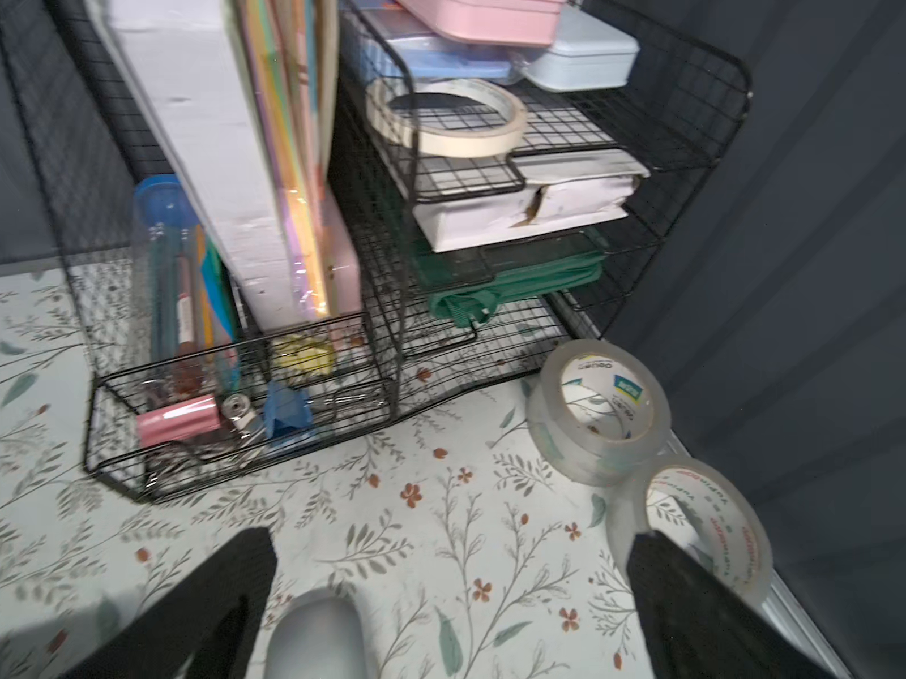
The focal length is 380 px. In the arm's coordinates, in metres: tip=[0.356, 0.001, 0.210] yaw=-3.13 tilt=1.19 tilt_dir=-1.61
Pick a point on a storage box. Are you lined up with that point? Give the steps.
Storage box: pixel (500, 22)
Going straight down, the gripper lands at: (417, 636)
Gap right in the image ~ 0.016 m
Gap up in the image ~ 0.251 m
Image right, in the arm's axes = (cos(yaw), sin(yaw)) = (cos(-3.13), sin(-3.13)) = (-1.000, -0.012)
Image up, in the arm's axes = (-sin(yaw), cos(yaw)) = (0.012, -1.000)
Move = gap right * image right + gap up * image up = 0.016 * (-1.000, -0.012) + 0.251 * (0.012, -1.000) = (-0.013, -0.251) m
Target = tip + move = (0.356, 0.001) + (-0.013, -0.251) = (0.343, -0.250) m
Length of the move = sqrt((-0.013)**2 + (-0.251)**2) = 0.251 m
Lined up (within 0.02 m)? 0.251 >= 0.02, so no
